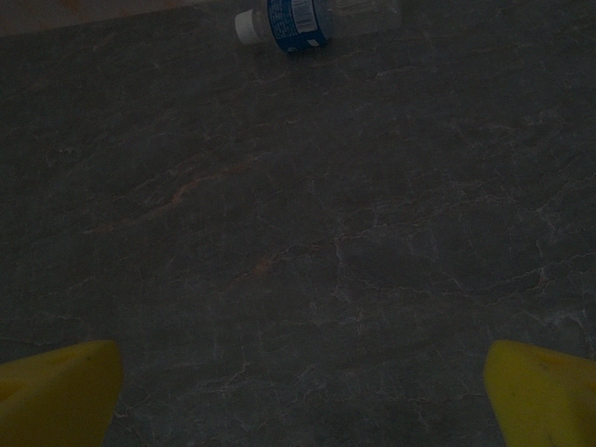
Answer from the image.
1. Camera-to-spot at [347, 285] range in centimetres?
Approximately 26.5 cm.
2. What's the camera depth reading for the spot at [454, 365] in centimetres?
Approximately 22.7 cm.
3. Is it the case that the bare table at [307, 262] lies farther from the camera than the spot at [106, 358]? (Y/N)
Y.
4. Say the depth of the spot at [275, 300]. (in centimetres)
Approximately 27.2 cm.
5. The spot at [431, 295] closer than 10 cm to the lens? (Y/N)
N.
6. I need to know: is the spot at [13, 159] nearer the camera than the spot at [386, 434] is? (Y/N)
N.
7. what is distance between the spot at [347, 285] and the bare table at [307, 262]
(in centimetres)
Approximately 3.6 cm.
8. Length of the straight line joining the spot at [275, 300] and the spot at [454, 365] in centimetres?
Approximately 12.8 cm.
